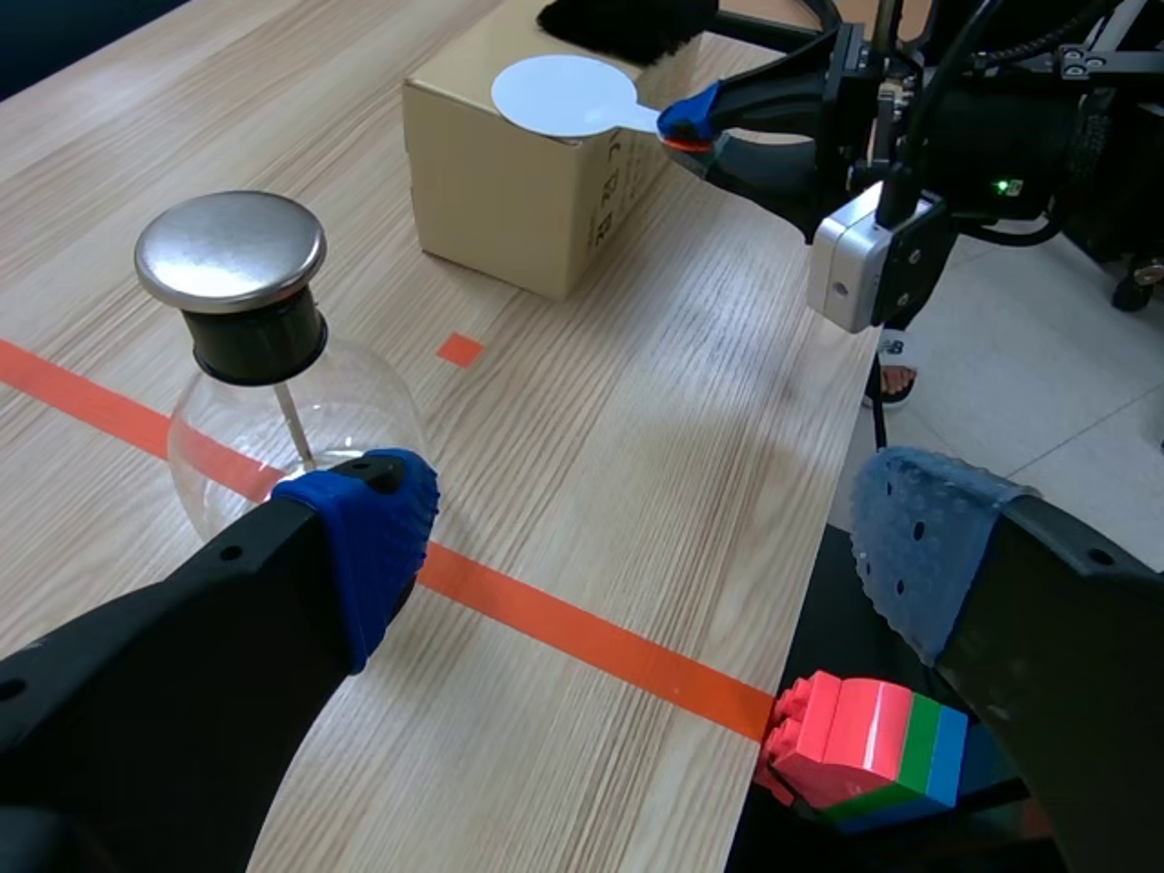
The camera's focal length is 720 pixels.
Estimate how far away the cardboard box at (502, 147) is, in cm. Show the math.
Actual size: about 12.8 cm
Edge pixels: (432, 58), (591, 260)
Size in pixels = sqrt((591 - 432)^2 + (260 - 58)^2) = 257 px
Depth = focal length * actual size / size in pixels = 720 * 12.8 / 257 = 35.9 cm
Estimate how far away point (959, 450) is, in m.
1.252
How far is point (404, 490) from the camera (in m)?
0.111
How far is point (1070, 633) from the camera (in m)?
0.080
